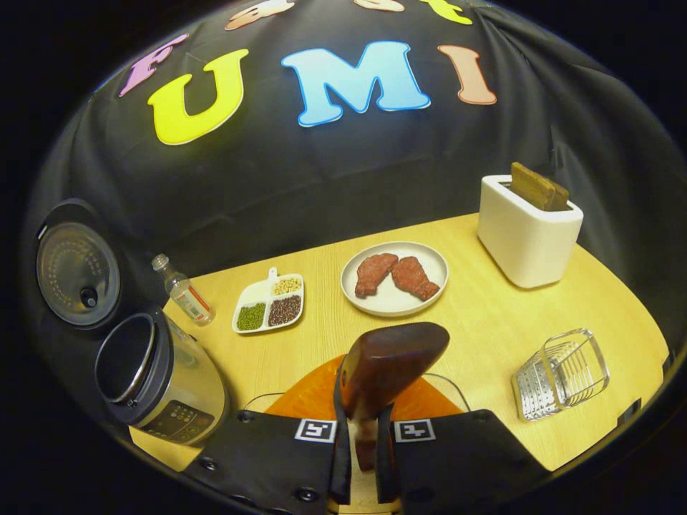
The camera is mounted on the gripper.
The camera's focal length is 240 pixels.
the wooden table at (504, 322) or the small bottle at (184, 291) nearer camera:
the wooden table
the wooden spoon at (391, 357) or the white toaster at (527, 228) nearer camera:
the wooden spoon
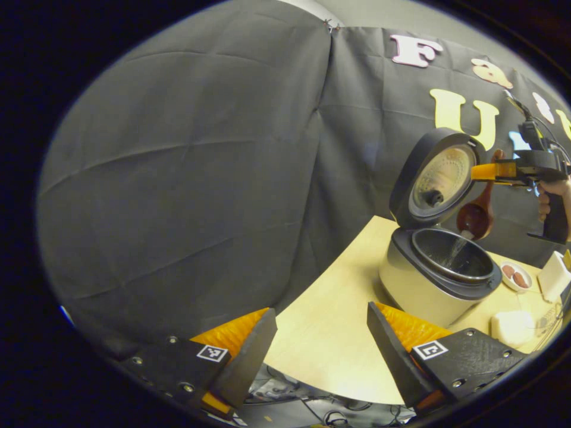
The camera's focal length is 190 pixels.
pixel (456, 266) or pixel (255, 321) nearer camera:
pixel (255, 321)
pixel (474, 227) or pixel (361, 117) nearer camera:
pixel (474, 227)
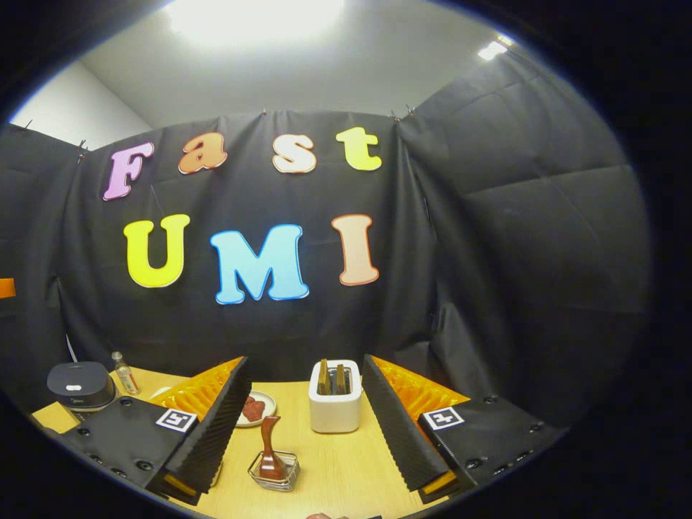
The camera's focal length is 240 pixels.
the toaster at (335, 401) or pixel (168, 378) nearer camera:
the toaster at (335, 401)
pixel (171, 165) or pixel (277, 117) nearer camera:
pixel (171, 165)
